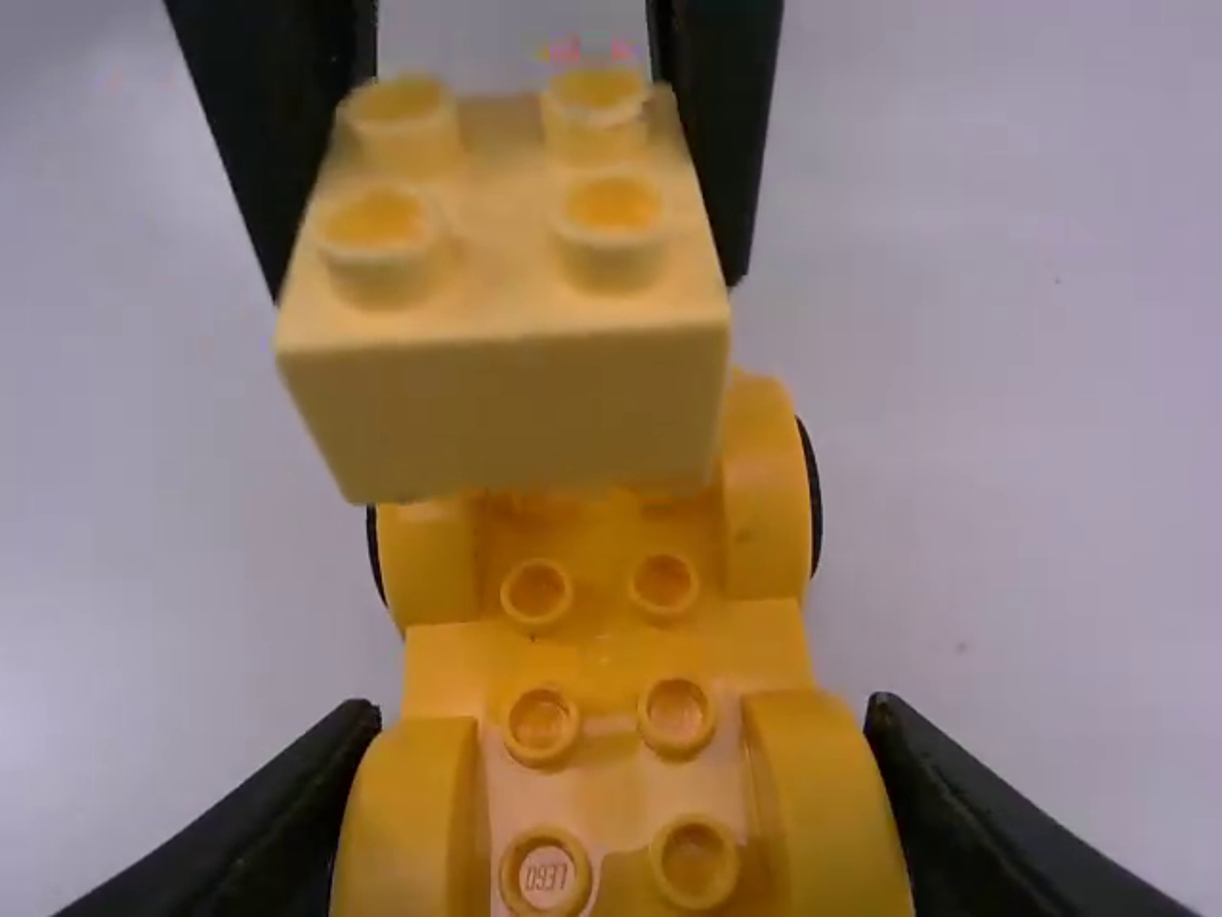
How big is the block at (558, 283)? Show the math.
Physical size ≈ 3.1 cm
Endpoints: (283, 294), (720, 277)
Apparent size = √((720 - 283)² + (294 - 277)²) = 437 px
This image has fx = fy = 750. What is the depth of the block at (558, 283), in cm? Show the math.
Depth = focal length · physical size / apparent size = 750 · 3.1 / 437 = 5.3 cm
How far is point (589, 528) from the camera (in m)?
0.10
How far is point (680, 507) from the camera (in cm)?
10.3
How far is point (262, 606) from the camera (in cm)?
12.1
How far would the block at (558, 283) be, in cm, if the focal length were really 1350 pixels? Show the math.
Depth = focal length · physical size / apparent size = 1350 · 3.1 / 437 = 9.6 cm
